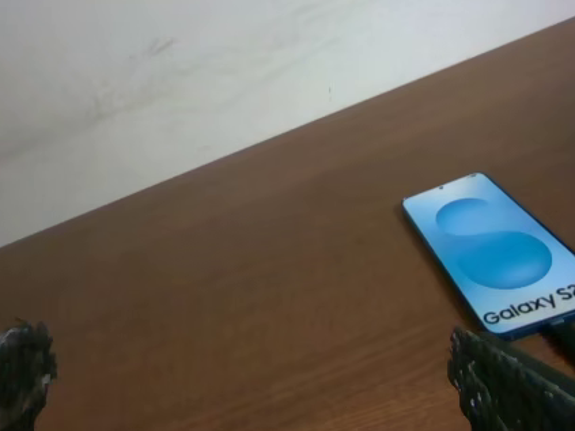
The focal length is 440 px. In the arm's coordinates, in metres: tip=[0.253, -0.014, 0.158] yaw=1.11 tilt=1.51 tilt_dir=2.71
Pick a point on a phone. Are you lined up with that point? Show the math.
Phone: at (529, 287)
Where the gripper would land, going straight down: below the picture
Gap right in the picture ≈ 0.115 m
Gap up in the picture ≈ 0.142 m
Picture right, in the arm's axes = (cos(yaw), sin(yaw)) = (cos(1.11), sin(1.11)) = (0.445, 0.896)
Picture up, in the arm's axes = (-sin(yaw), cos(yaw)) = (-0.896, 0.445)
Move = gap right × picture right + gap up × picture up = 0.115 × (0.445, 0.896) + 0.142 × (-0.896, 0.445) = (-0.076, 0.166) m
Goal = tip + move = (0.253, -0.014) + (-0.076, 0.166) = (0.177, 0.152) m
Distance to move = √((-0.076)² + 0.166²) = 0.183 m
Lined up (within 0.02 m)? 0.183 ≥ 0.02, so no
